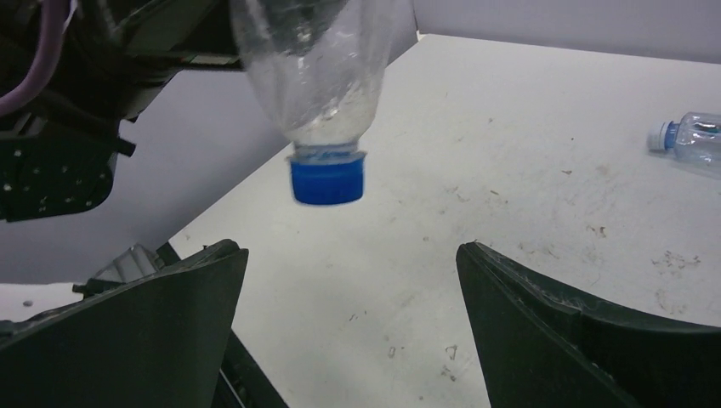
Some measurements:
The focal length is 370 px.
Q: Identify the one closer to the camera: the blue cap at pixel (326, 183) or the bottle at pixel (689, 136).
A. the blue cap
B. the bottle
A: A
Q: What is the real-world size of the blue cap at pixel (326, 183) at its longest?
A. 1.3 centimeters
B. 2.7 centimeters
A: B
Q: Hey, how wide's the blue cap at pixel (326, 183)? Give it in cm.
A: 1.5 centimeters
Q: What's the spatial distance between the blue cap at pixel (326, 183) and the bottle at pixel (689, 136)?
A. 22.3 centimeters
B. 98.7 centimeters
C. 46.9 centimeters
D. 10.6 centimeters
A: C
